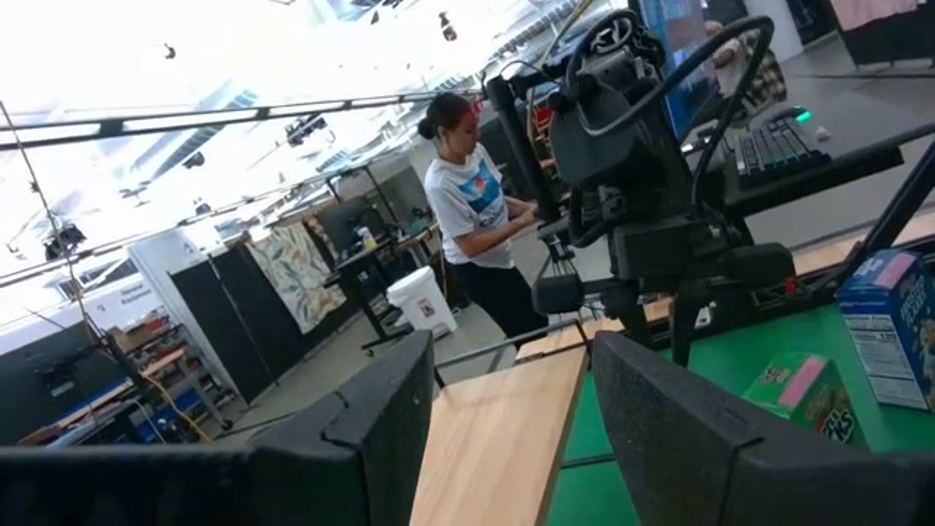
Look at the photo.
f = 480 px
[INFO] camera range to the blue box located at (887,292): 39.1 cm
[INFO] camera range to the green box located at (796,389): 33.6 cm
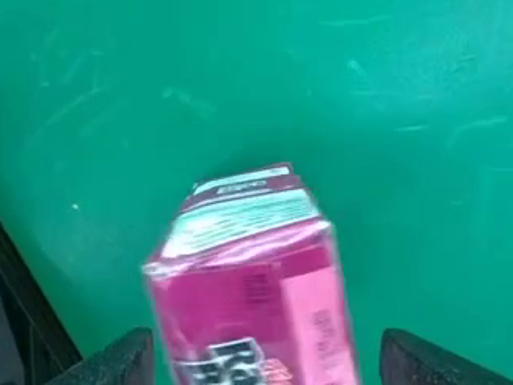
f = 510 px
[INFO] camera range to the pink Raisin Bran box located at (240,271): 10.2 cm
